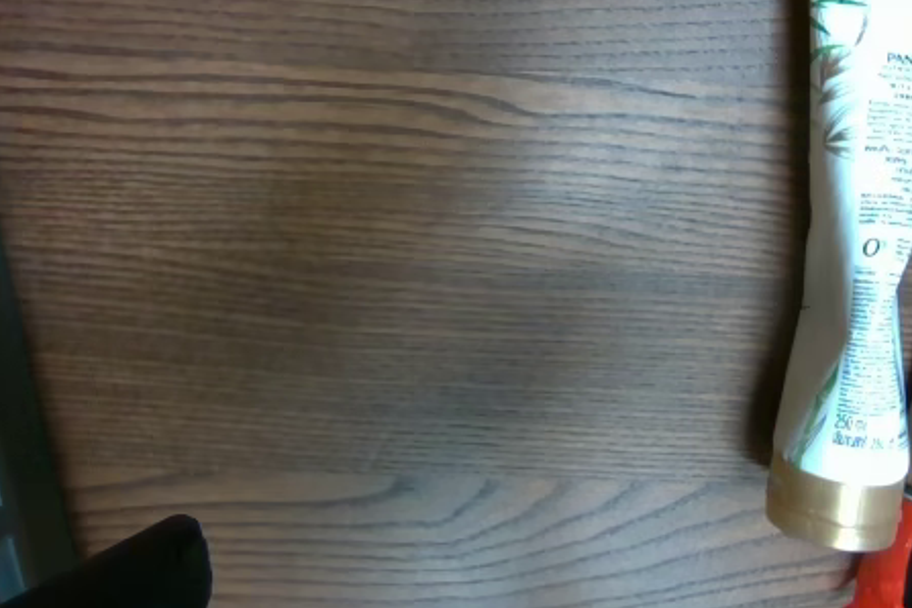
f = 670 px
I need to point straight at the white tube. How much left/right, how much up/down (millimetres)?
right by 123 and up by 69
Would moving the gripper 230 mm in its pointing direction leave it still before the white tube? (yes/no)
No.
